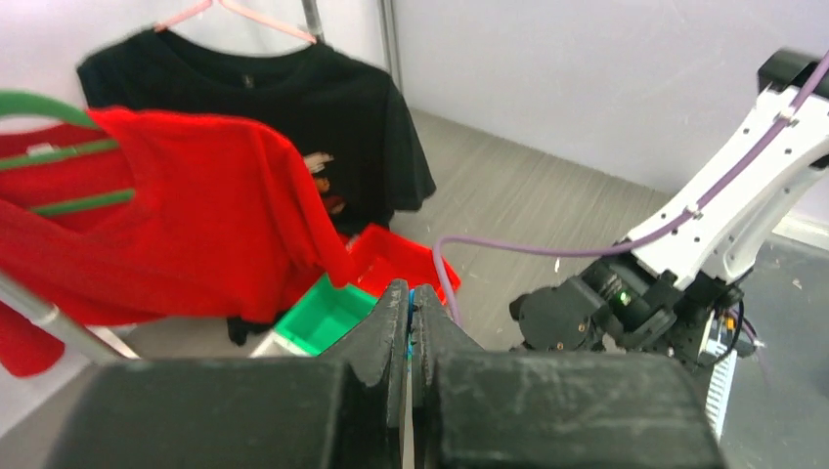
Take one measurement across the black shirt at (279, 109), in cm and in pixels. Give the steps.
True size ≈ 44.1 cm
Edges: (132, 36), (434, 187)
Size in the image = √((434 - 132)² + (187 - 36)²) = 338 px
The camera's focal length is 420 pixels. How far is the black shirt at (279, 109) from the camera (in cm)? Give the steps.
Depth = focal length · true size / size in the image = 420 · 44.1 / 338 = 54.8 cm
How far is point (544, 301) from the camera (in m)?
0.349
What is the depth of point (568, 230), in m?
0.798
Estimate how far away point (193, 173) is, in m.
0.421
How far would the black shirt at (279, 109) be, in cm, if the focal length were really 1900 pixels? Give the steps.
Depth = focal length · true size / size in the image = 1900 · 44.1 / 338 = 247.9 cm
